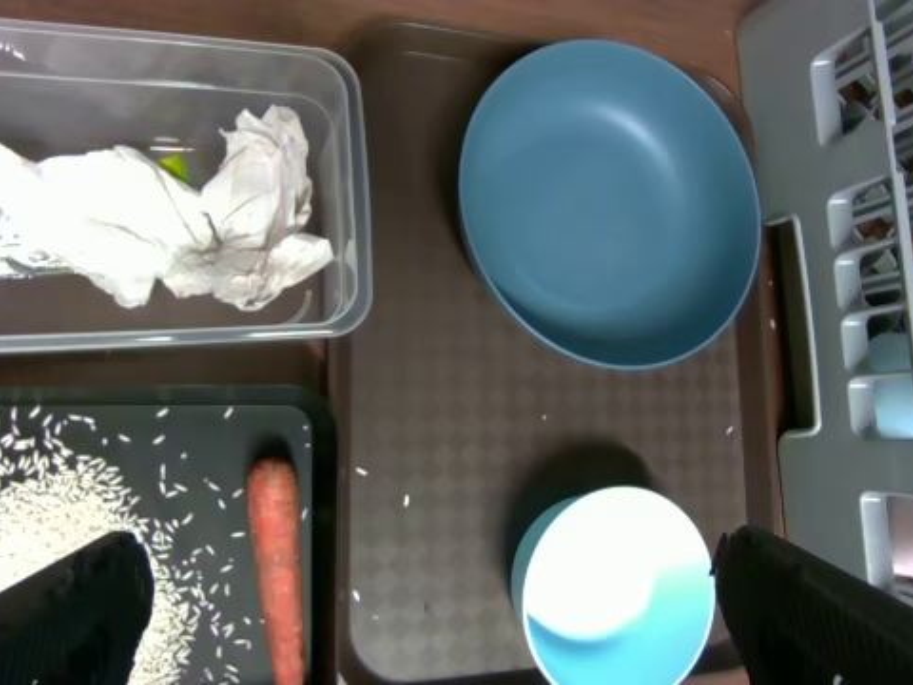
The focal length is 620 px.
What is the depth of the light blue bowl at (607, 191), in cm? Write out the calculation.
Physical size ~ 19.4 cm
Edges: (461, 204), (757, 204)
Size in pixels = 757 - 461 = 296 px
Depth = focal length * physical size / size in pixels = 620 * 19.4 / 296 = 40.6 cm
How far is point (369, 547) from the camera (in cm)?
35.9
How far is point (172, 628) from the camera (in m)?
0.328
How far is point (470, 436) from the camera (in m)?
0.381
